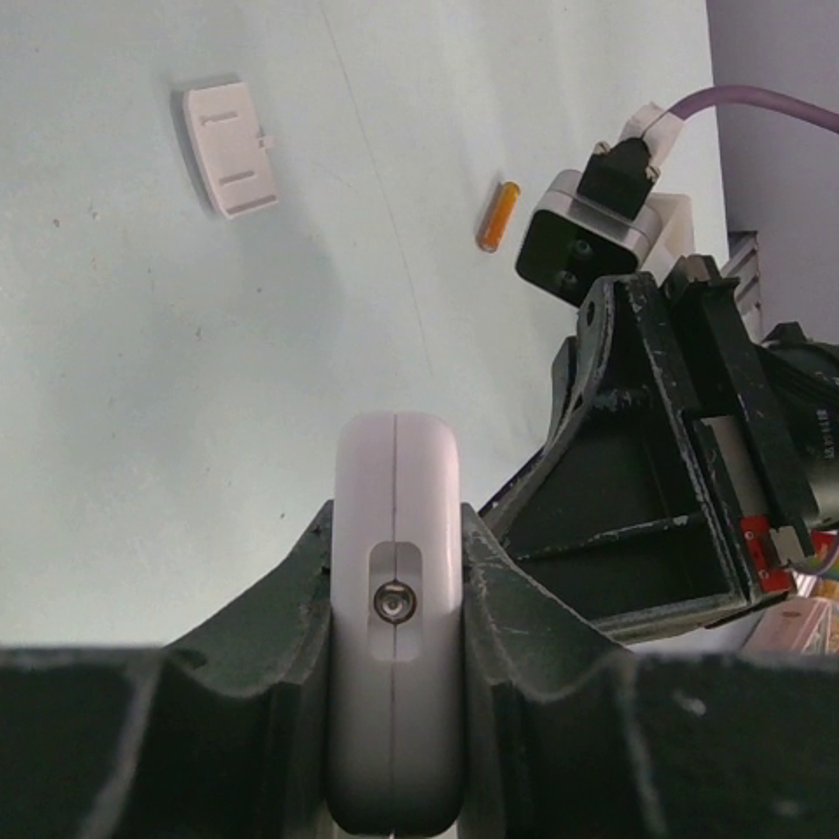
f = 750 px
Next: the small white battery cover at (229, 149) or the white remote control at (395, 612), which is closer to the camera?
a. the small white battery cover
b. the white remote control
b.
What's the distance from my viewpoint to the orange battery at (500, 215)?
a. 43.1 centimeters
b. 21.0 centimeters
a.
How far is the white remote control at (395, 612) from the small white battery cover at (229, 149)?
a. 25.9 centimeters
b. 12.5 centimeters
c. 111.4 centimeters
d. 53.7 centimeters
a.
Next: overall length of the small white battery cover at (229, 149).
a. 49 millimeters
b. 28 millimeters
a.
